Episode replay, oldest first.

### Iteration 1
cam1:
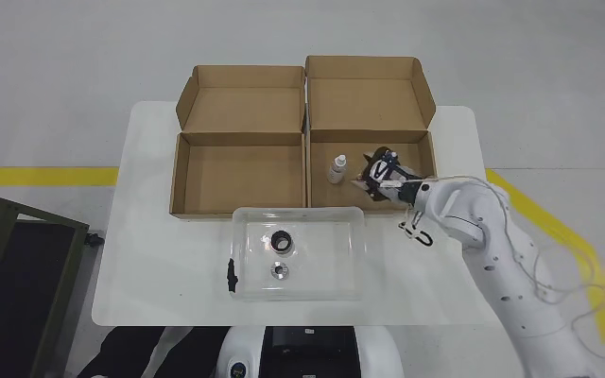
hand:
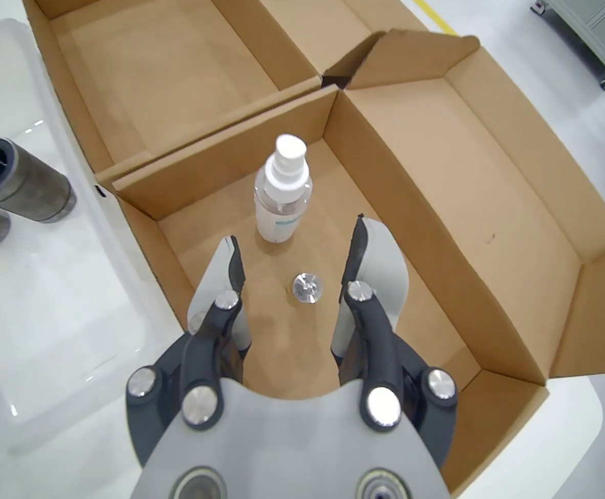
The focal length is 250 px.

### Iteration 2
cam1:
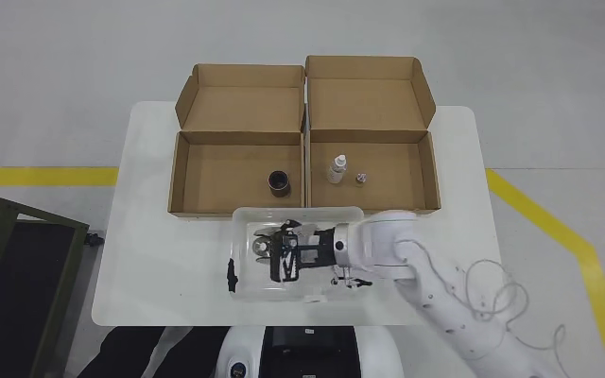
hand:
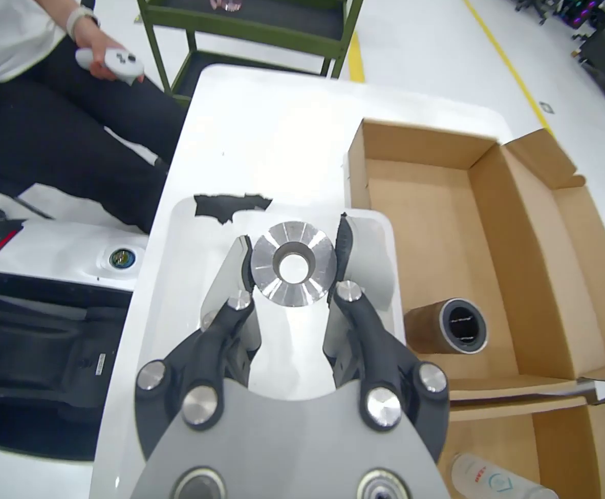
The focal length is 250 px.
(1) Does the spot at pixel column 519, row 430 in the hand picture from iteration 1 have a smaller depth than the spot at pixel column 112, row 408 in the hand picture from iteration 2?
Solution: yes
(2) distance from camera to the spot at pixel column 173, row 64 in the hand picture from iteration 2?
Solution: 115.6 cm
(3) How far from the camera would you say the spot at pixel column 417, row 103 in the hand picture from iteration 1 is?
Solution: 25.5 cm
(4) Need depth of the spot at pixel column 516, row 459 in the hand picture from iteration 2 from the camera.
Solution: 25.0 cm
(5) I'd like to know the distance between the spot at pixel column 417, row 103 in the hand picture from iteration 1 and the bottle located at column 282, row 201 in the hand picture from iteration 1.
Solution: 21.7 cm
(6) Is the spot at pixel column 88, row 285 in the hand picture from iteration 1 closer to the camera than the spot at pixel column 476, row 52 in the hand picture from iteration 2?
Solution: yes
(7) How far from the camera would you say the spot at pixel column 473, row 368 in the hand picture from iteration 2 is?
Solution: 28.0 cm
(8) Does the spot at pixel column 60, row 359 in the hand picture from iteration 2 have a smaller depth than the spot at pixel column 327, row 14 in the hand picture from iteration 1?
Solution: no
